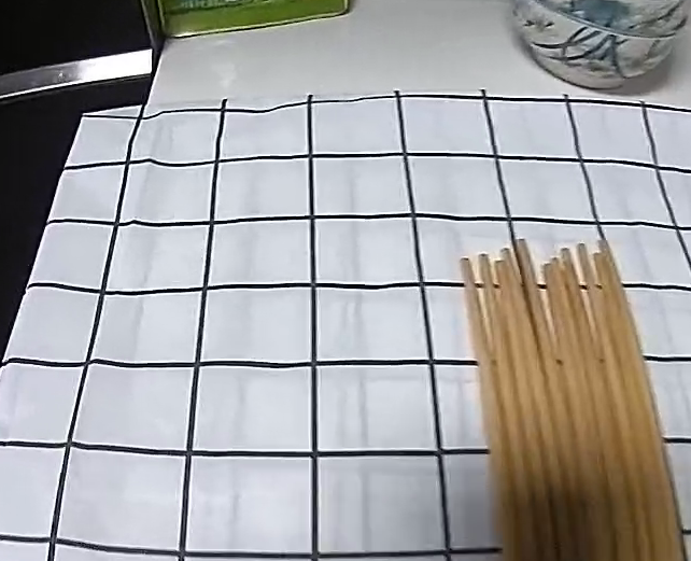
camera to the chopsticks at (x=575, y=513) distance pls
(in inches) Tell me briefly.
Answer: Approximately 8.9 in.
depth check: the checked cloth at (x=279, y=332) vs the spot at (x=620, y=3), which is farther
Tell me briefly.
Answer: Farther: the spot at (x=620, y=3)
How far are the chopsticks at (x=575, y=513) and the checked cloth at (x=279, y=332) from each other, in inches? Tell me briefly.
Answer: 5.5 in
the depth at the spot at (x=43, y=312), in inches? Tell me briefly.
Answer: I'd estimate 10.6 in.
Guess how far the spot at (x=545, y=143) is from the lens. (in inches) Tell me briefly.
Answer: I'd say 13.4 in.
Estimate how far from the lens the spot at (x=433, y=442) is. (in inches) Tell me briefly.
Answer: It's 9.7 in away.
How far off is the spot at (x=308, y=428) from whoever took this picture, in inches? Tell me briefly.
Answer: The camera is 9.7 in from the spot at (x=308, y=428).
